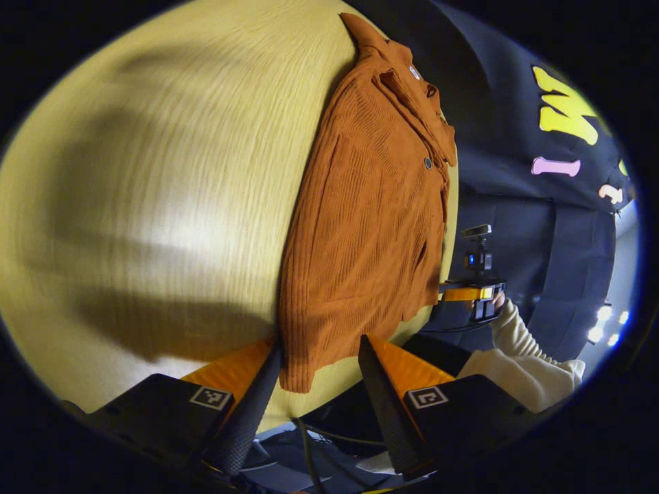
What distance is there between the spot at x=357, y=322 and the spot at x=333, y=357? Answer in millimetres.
Somewhere around 46 mm.
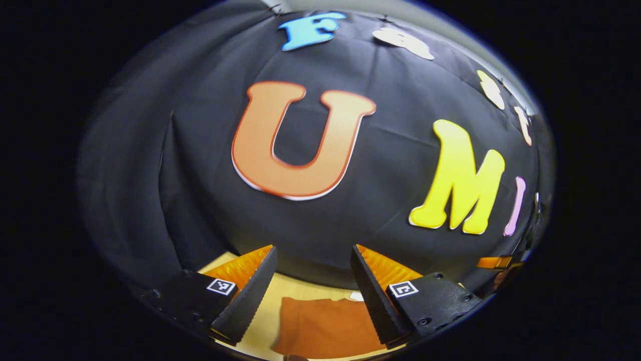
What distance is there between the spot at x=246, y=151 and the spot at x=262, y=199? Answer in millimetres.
Somewhere around 135 mm.
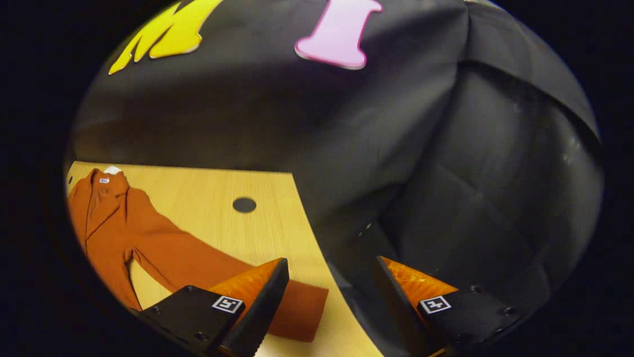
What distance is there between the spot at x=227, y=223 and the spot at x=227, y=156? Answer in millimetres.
Somewhere around 234 mm.
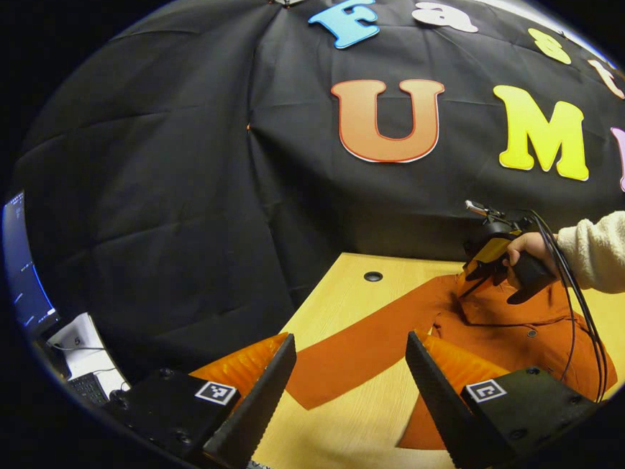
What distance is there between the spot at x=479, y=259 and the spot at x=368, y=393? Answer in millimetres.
Somewhere around 298 mm.
